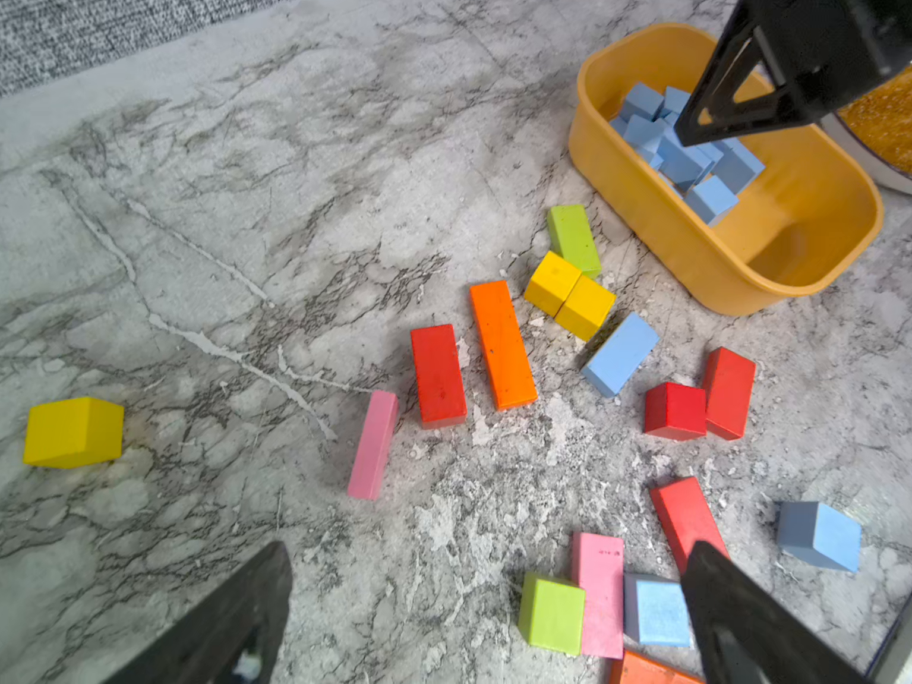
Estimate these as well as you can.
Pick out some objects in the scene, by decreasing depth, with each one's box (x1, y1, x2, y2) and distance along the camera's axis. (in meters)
- blue block: [712, 138, 765, 194]; 0.349 m
- yellow plastic bin: [569, 24, 883, 316]; 0.345 m
- blue block: [684, 176, 738, 227]; 0.328 m
- green block: [548, 205, 601, 279]; 0.317 m
- red block: [703, 348, 756, 440]; 0.291 m
- blue block: [582, 313, 659, 398]; 0.288 m
- yellow block: [524, 251, 582, 317]; 0.285 m
- yellow block: [556, 276, 616, 341]; 0.281 m
- orange block: [470, 280, 538, 411]; 0.270 m
- red block: [644, 382, 706, 441]; 0.262 m
- red block: [411, 324, 467, 429]; 0.248 m
- blue block: [778, 502, 862, 572]; 0.246 m
- pink block: [348, 390, 399, 500]; 0.239 m
- pink block: [572, 532, 624, 659]; 0.238 m
- blue block: [623, 573, 693, 647]; 0.221 m
- yellow block: [23, 398, 124, 468]; 0.216 m
- green block: [518, 572, 586, 656]; 0.215 m

